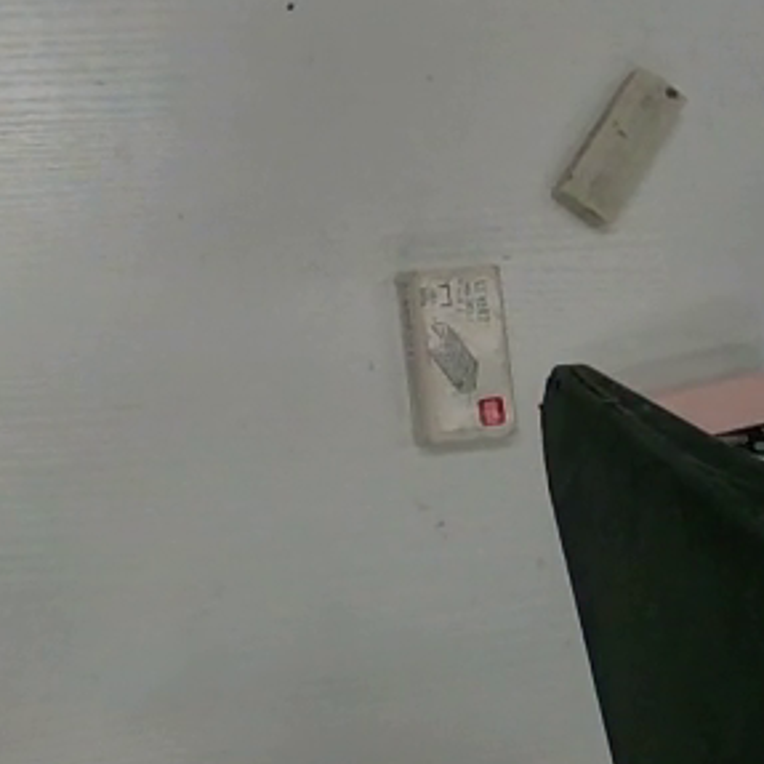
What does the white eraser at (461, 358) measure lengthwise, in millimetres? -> 53 millimetres
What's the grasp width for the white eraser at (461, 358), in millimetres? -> 31 millimetres
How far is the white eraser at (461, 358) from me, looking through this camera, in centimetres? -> 32.2 centimetres
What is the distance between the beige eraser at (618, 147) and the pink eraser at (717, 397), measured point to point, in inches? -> 3.4 inches
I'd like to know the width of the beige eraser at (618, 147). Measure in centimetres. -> 2.4 centimetres
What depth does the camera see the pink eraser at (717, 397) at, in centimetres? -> 32.6 centimetres
